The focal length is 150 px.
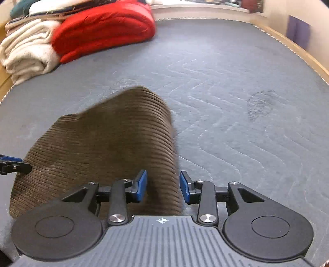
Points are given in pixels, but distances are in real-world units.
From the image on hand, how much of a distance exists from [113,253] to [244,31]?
3.719ft

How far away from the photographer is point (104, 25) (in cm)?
53.4

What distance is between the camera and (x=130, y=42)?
655mm

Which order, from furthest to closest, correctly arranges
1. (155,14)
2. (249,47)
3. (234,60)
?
(155,14) > (249,47) > (234,60)

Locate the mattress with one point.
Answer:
(236, 92)

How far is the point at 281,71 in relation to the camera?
1.442 feet

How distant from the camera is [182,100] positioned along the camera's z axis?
1.264 feet

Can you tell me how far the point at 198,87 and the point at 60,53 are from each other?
80.2 cm

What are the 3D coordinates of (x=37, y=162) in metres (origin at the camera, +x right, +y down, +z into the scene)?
(-0.267, 0.050, 0.240)

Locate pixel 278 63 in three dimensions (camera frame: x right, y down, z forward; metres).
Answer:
(0.505, -0.337, 0.477)

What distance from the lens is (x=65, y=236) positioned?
0.04m

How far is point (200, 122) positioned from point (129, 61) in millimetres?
408

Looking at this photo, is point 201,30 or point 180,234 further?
point 201,30

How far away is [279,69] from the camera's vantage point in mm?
446

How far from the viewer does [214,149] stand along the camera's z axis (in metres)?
0.29

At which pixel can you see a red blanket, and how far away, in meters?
[102,28], 0.549 meters

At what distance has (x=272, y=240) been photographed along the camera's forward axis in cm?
3.7

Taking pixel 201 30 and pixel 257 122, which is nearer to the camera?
pixel 257 122

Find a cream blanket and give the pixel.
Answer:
(26,55)

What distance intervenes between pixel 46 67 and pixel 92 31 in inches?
14.57
